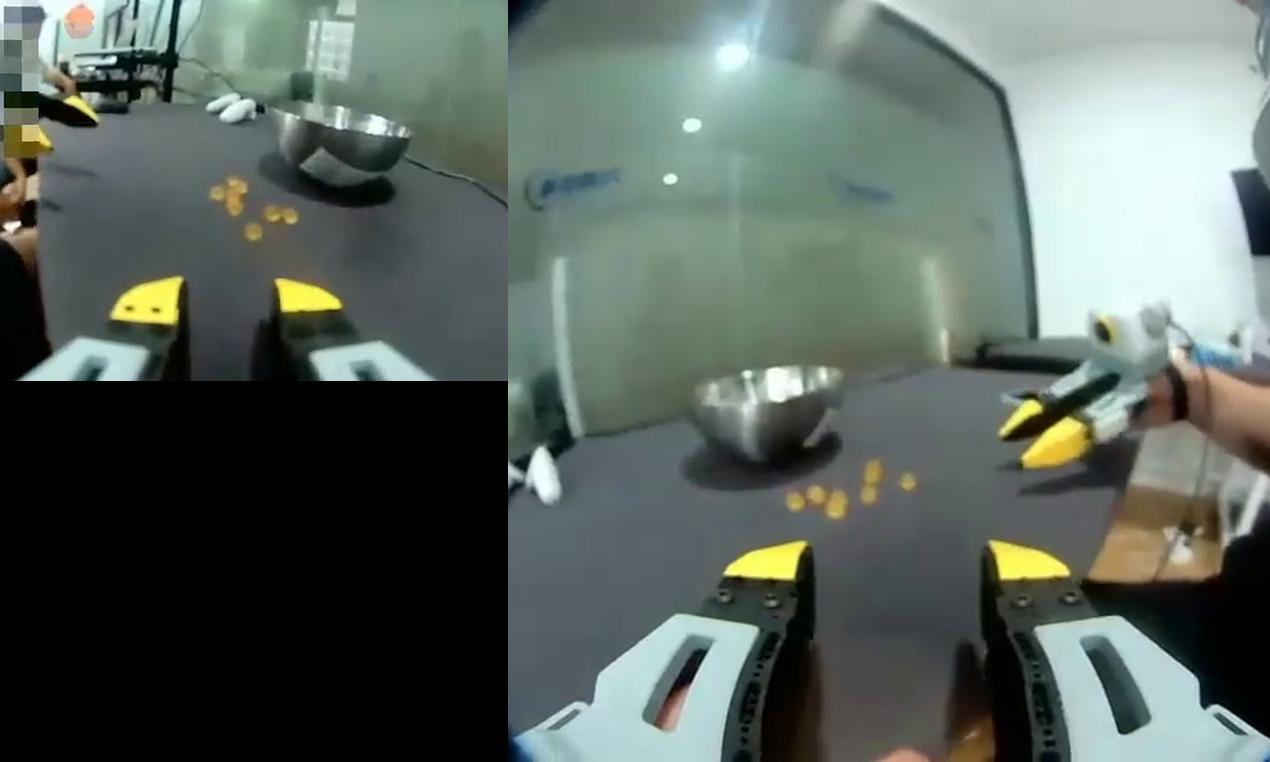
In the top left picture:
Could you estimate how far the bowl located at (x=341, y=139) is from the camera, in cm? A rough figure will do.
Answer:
26
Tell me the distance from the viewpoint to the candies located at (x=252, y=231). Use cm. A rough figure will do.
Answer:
23
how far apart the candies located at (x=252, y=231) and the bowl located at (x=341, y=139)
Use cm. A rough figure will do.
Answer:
12
